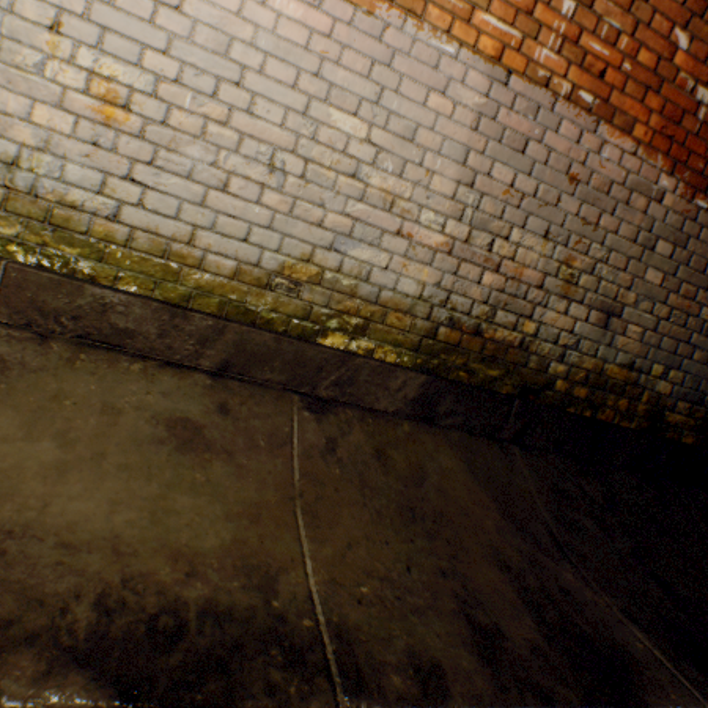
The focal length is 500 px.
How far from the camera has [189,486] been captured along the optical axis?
70.4 inches

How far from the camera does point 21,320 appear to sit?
6.81ft

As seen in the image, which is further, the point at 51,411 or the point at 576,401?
the point at 576,401

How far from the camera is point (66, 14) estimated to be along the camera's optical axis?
1950mm

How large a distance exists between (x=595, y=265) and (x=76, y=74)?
110 inches

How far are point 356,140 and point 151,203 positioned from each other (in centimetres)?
99

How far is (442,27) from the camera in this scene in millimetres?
2336

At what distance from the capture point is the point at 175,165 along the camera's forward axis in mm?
2185

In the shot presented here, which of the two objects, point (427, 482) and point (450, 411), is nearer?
point (427, 482)

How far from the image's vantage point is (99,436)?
1809mm

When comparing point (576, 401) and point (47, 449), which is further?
point (576, 401)

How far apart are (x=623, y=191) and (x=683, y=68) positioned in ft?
2.58

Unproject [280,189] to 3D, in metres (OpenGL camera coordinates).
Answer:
(-0.34, 0.78, -2.33)

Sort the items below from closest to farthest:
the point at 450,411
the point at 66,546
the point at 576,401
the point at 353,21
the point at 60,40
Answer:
the point at 66,546, the point at 60,40, the point at 353,21, the point at 450,411, the point at 576,401

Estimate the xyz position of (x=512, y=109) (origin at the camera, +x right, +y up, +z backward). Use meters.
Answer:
(0.84, 1.31, -2.54)

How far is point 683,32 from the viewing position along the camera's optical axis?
8.70ft

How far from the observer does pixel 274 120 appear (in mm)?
2247

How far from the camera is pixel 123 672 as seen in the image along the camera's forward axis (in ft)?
3.72

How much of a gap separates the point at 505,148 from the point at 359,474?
6.02 ft

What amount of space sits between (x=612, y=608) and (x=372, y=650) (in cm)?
116

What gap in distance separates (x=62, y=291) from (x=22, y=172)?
1.66 feet

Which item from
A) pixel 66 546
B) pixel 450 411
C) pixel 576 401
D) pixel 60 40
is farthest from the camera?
pixel 576 401

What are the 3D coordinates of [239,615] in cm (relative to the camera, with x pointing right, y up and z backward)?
(-29, -67, -138)
